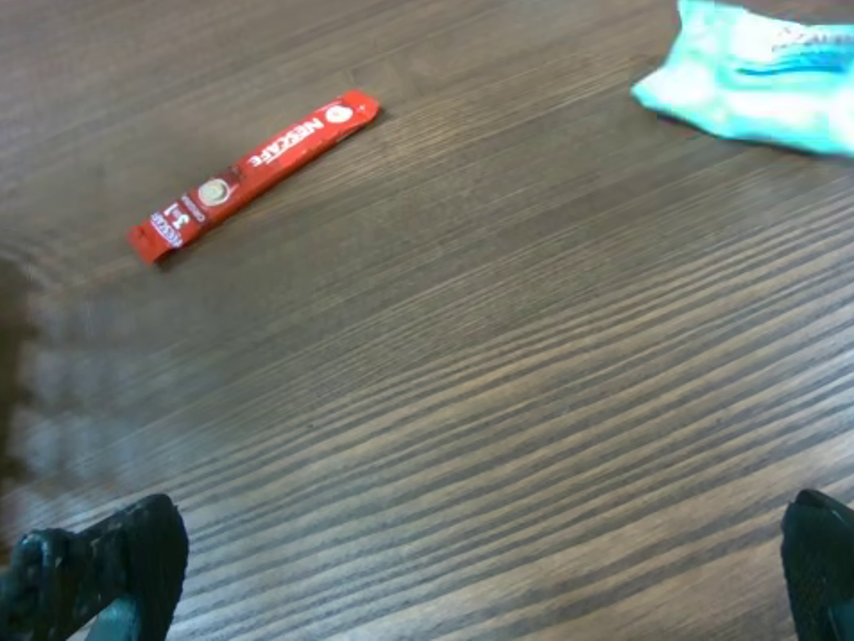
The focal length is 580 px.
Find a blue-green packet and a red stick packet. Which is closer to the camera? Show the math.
Blue-green packet: pixel (781, 77), depth ≈ 28.5 cm
Red stick packet: pixel (255, 176), depth ≈ 32.2 cm
Depths: 28.5 < 32.2
Closer: blue-green packet
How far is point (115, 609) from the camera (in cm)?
8.1
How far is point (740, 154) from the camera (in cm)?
30.1
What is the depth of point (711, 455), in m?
0.227
